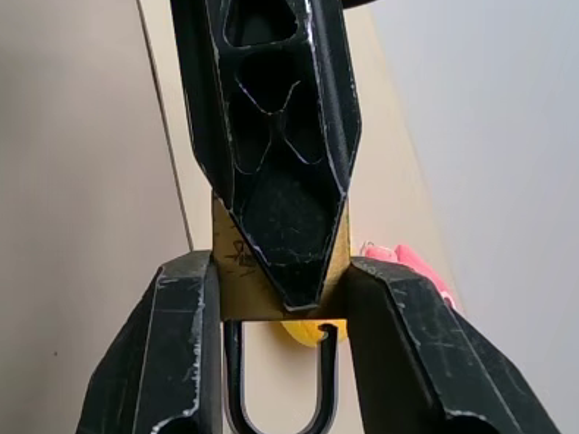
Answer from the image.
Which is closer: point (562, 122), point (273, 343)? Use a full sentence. Looking at point (562, 122) and point (273, 343), what sits nearer the lens is point (273, 343).
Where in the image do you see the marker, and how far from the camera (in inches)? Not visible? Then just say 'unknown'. unknown
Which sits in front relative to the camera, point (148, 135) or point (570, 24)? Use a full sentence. Of point (570, 24) and point (148, 135), the one nearer the lens is point (148, 135).
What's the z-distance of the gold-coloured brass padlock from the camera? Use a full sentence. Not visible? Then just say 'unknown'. In this image, the depth of the gold-coloured brass padlock is roughly 4.0 inches.
